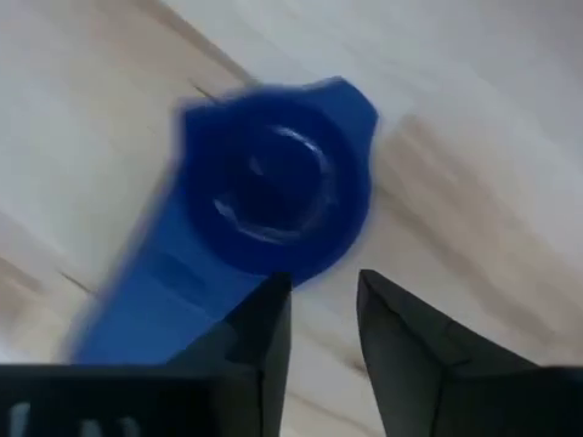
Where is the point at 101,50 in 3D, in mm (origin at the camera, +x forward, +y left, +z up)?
(122, 59, 53)

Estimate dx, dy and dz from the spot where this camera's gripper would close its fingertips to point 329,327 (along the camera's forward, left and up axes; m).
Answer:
(0.025, -0.003, -0.017)

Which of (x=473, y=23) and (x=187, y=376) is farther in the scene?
(x=473, y=23)

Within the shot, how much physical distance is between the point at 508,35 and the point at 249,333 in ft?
0.375

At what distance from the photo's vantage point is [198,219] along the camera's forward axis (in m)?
0.125

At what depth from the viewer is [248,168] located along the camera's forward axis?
0.401 ft

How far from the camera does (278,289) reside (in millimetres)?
91

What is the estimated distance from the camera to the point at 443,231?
12.7cm

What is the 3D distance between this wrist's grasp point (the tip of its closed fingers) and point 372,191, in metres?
0.037

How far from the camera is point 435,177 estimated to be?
4.90 inches

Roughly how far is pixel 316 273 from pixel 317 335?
2.3 centimetres

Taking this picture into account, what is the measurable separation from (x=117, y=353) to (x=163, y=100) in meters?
0.088

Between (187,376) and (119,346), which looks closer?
(187,376)

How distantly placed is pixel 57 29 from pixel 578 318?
0.193 m

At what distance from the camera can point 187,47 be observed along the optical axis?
121 mm

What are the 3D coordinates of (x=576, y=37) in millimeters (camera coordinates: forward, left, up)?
(116, -84, 54)

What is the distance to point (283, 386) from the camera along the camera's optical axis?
0.088 m

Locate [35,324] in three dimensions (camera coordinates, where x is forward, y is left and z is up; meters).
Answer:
(0.138, 0.091, -0.038)

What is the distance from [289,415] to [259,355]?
9.3 centimetres

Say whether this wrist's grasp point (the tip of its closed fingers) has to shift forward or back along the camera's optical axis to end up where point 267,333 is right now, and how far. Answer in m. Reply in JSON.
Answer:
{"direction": "back", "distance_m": 0.041}

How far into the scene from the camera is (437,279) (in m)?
0.130

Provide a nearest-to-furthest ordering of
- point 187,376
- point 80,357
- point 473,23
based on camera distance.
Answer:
point 187,376
point 473,23
point 80,357

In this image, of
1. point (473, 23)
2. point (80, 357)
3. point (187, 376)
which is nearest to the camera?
point (187, 376)

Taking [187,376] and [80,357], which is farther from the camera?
[80,357]

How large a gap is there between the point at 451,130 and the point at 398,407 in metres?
0.084

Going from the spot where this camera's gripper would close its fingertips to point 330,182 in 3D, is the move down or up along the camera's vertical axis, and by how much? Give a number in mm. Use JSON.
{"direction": "up", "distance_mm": 31}

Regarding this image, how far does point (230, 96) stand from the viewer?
122 millimetres
